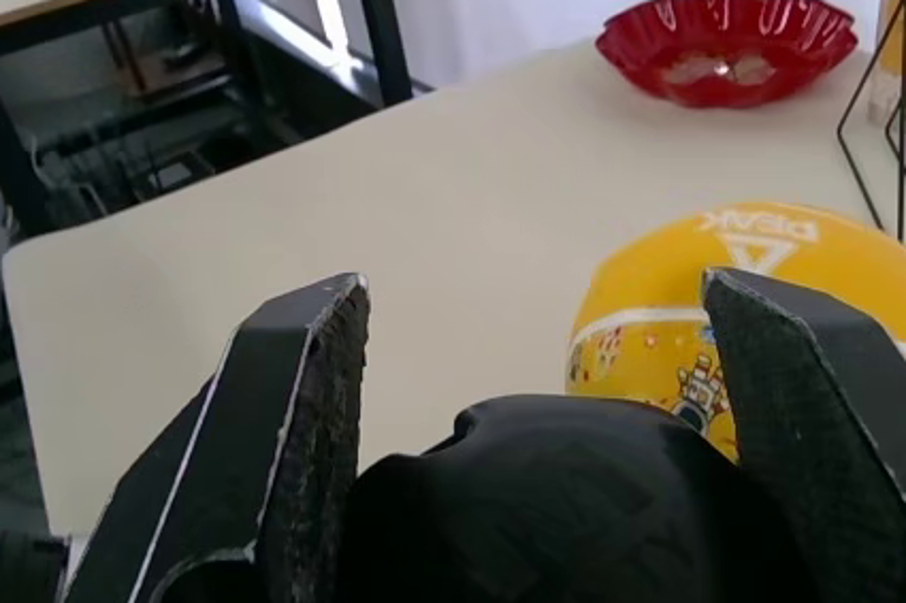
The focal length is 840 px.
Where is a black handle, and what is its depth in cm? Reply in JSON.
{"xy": [559, 576], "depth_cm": 6.7}
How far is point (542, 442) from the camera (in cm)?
8.1
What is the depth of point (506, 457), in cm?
7.9
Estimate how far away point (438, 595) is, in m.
0.068
